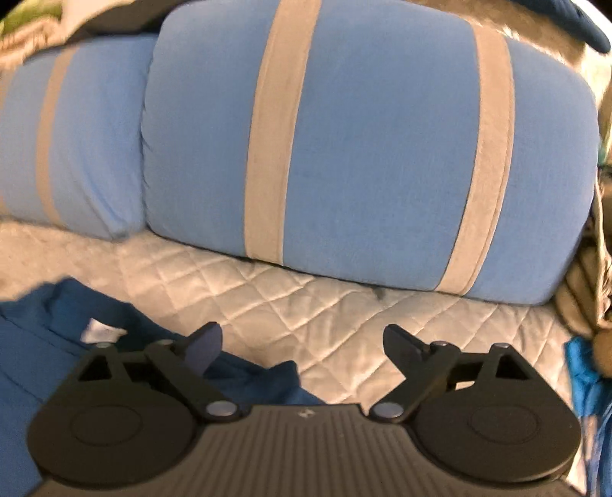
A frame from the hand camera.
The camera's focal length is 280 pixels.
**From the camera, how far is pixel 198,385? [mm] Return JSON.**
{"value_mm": 67}

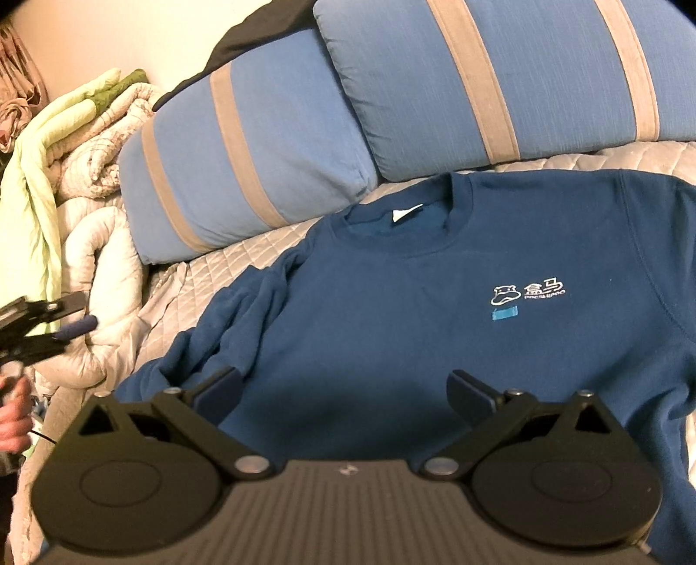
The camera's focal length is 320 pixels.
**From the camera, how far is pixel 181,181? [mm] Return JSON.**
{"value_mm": 531}

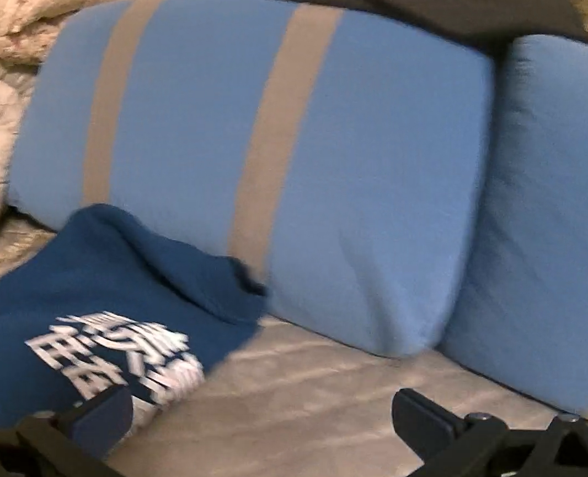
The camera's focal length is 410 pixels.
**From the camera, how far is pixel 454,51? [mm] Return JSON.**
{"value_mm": 306}

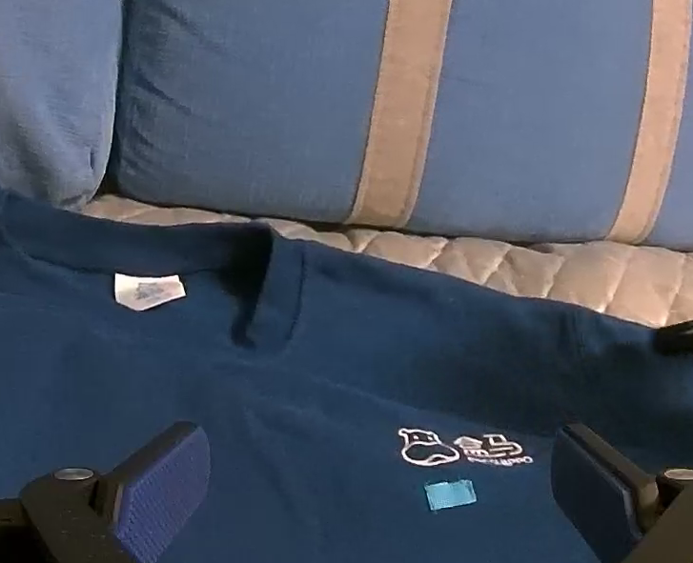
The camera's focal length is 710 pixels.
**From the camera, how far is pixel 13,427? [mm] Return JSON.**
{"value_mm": 258}

